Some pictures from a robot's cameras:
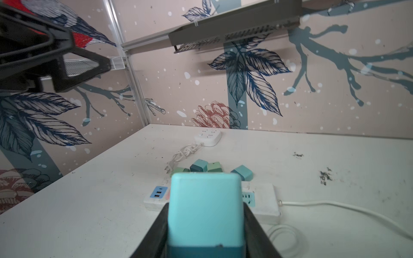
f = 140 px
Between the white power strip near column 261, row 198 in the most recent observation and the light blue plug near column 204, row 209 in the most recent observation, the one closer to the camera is the light blue plug.
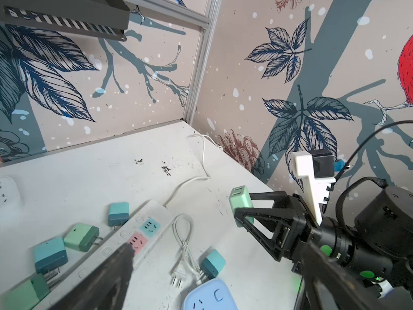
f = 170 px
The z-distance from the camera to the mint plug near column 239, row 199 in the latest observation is 9.9 inches.
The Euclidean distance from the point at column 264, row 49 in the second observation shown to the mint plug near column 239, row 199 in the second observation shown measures 21.4 inches.
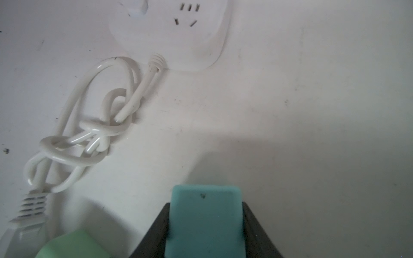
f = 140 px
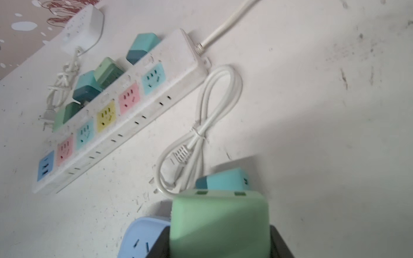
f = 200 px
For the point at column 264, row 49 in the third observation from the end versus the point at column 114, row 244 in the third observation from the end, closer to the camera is the point at column 114, row 244 in the third observation from the end.
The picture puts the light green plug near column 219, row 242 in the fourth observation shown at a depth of 3.0 inches.
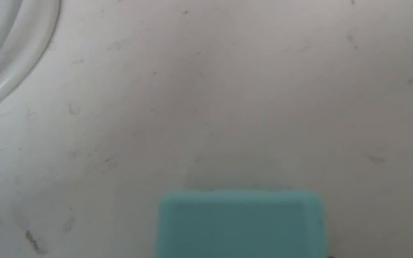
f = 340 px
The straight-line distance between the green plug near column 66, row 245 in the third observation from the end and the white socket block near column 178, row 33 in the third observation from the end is 6.0 inches.
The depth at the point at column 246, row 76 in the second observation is 26.0 inches.
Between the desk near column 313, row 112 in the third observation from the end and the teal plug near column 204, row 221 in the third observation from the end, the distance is 4.3 inches.
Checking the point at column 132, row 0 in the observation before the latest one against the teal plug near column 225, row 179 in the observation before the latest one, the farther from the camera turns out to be the point at column 132, row 0 in the observation before the latest one.
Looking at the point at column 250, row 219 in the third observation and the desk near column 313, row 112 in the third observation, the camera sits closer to the point at column 250, row 219 in the third observation.
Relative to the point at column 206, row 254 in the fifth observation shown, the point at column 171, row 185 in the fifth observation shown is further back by 1.1 inches.
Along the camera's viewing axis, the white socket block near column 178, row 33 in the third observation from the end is 4.3 inches out.
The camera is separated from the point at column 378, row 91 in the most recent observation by 4.1 inches.
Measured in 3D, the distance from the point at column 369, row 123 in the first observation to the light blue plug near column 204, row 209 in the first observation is 27.3 inches.
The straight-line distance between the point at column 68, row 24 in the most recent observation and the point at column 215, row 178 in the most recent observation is 2.7 inches.
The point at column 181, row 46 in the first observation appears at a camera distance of 20.5 inches.
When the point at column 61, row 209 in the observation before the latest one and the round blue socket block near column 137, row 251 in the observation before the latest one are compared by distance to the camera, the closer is the round blue socket block near column 137, row 251 in the observation before the latest one.
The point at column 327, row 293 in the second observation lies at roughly 3.0 inches from the camera.
